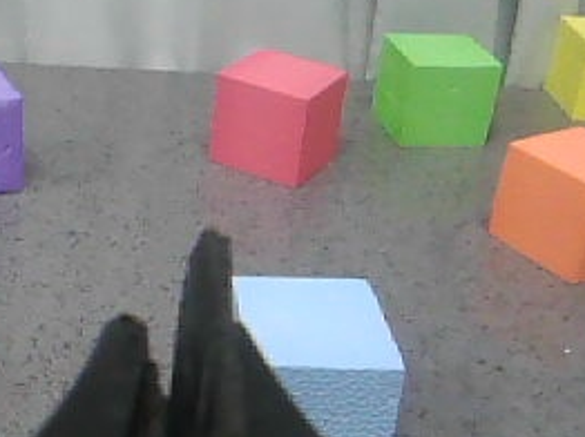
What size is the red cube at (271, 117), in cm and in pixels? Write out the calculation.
Physical span ≈ 8.1 cm
Edge pixels: (215, 109), (341, 127)
Span in pixels = √((341 - 215)² + (127 - 109)²) = 127 px
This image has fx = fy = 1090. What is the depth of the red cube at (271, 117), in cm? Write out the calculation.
Depth = focal length × physical span / span in pixels = 1090 × 8.1 / 127 = 69.5 cm
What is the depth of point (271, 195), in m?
0.65
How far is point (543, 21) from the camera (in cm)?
82.3
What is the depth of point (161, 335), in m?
0.52
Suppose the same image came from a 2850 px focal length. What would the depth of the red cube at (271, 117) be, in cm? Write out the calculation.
Depth = focal length × physical span / span in pixels = 2850 × 8.1 / 127 = 181.8 cm
